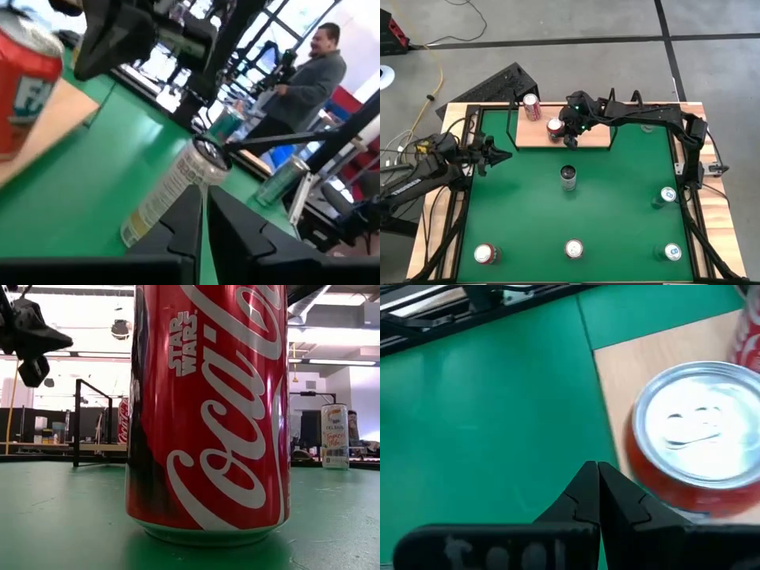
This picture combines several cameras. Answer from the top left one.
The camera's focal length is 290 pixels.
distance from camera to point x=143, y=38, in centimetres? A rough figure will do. about 27 centimetres
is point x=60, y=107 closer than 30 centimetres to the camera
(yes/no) no
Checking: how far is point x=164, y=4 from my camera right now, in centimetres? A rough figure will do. about 29 centimetres
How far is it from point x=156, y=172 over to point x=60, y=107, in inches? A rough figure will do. about 8 inches
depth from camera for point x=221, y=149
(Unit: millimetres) about 344 millimetres
